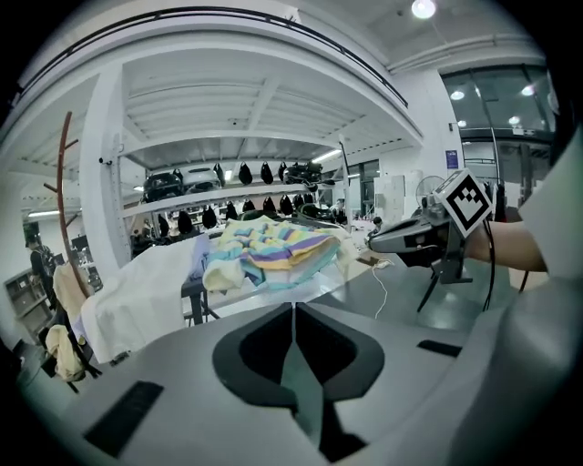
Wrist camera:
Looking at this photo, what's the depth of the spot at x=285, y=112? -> about 1.99 m
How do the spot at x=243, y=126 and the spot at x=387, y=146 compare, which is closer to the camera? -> the spot at x=243, y=126
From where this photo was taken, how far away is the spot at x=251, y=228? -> about 0.61 m
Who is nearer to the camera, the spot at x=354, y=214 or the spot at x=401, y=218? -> the spot at x=401, y=218
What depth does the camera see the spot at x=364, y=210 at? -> about 4.94 m
